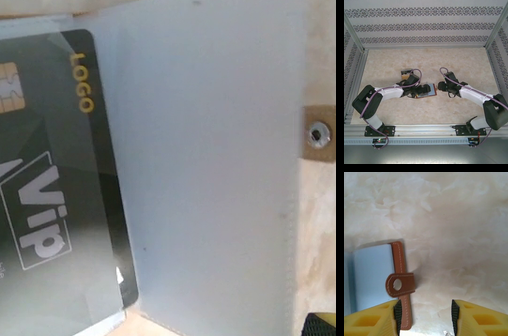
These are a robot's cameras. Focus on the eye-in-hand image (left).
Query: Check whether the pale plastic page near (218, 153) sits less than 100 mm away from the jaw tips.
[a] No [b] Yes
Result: b
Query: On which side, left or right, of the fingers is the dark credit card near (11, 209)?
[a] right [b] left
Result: b
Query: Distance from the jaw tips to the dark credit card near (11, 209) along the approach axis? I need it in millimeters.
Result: 17 mm
